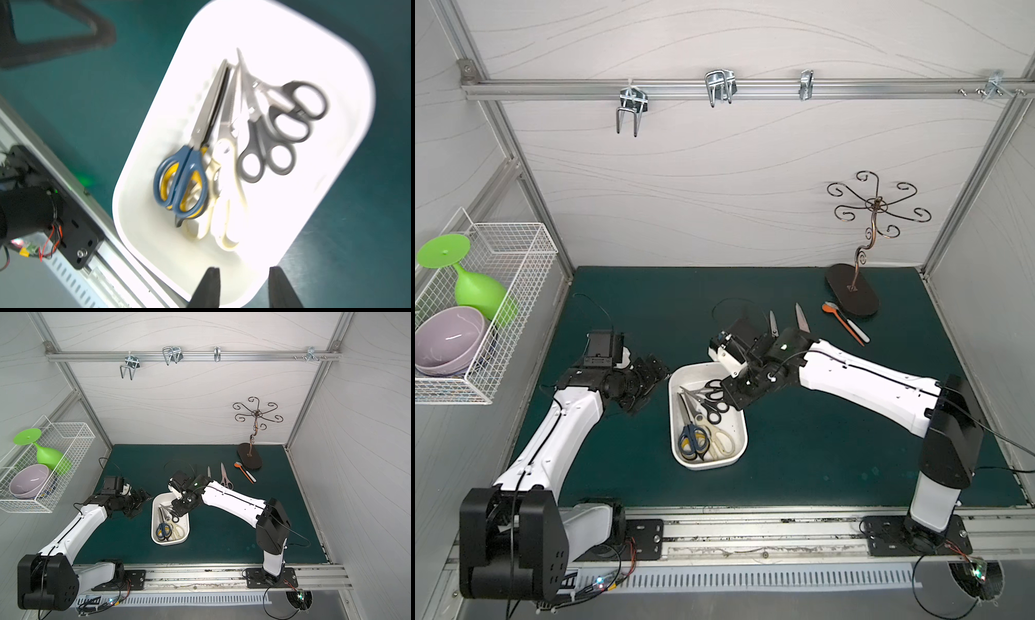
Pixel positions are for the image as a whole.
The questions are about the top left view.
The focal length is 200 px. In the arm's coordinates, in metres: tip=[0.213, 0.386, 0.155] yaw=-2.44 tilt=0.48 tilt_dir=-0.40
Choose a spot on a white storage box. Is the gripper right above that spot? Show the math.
White storage box: at (333, 71)
Where the gripper would land: (265, 213)
Error right in the image ≈ 0.063 m
Error up in the image ≈ 0.135 m
Image right, in the arm's axes = (cos(yaw), sin(yaw)) = (cos(-2.44), sin(-2.44)) = (-0.764, -0.645)
Image up, in the arm's axes = (-sin(yaw), cos(yaw)) = (0.645, -0.764)
Move = error right * image right + error up * image up = 0.063 * (-0.764, -0.645) + 0.135 * (0.645, -0.764) = (0.039, -0.144) m
Target = tip + move = (0.213, 0.386) + (0.039, -0.144) = (0.252, 0.242) m
Length of the move = sqrt(0.039^2 + (-0.144)^2) = 0.149 m
Lined up (within 0.02 m)? 0.149 >= 0.02, so no
